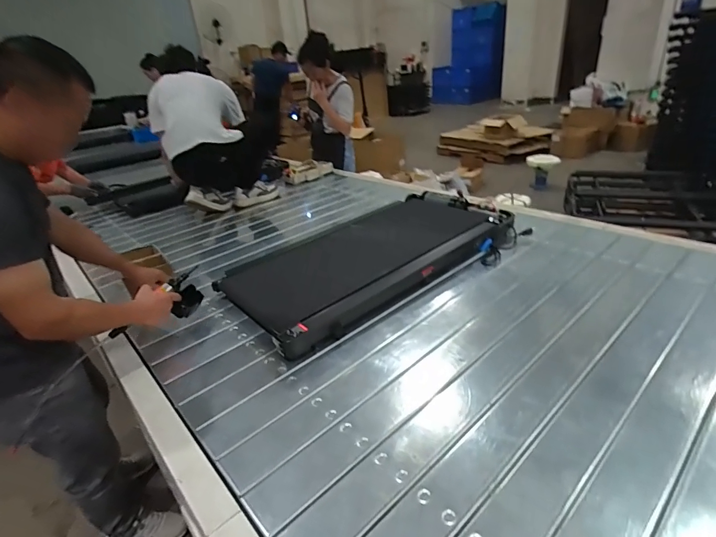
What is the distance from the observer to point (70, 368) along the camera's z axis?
102.2cm

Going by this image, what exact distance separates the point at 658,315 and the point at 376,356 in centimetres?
74.9

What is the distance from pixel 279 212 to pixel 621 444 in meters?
2.12

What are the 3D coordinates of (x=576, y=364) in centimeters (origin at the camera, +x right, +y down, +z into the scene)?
(50.2, 21.9, 92.9)

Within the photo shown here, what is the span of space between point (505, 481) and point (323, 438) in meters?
0.34

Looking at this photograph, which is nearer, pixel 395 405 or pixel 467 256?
pixel 395 405

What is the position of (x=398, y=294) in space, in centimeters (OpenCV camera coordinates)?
(12.0, 7.8, 121.2)

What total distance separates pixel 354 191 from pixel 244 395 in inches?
66.17

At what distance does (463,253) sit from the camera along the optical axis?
139.7 centimetres

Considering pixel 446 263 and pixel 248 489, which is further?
pixel 446 263

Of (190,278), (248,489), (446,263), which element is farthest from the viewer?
(190,278)

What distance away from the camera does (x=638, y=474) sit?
677mm

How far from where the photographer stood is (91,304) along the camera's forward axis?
95.8 centimetres

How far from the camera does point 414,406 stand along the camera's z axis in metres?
0.86

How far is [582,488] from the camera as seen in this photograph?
673mm

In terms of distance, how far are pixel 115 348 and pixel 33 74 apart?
26.69 inches

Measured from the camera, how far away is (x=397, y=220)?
171.7 centimetres

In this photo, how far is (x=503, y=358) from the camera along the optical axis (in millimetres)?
976

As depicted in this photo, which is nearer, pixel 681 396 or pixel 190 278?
pixel 681 396

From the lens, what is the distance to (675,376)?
0.88 metres

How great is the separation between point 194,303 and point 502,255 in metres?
1.06

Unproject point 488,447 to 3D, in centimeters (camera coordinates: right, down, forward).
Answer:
(24.2, 33.2, 75.1)

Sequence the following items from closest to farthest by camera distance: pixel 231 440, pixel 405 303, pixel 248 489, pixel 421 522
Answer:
pixel 421 522 → pixel 248 489 → pixel 231 440 → pixel 405 303
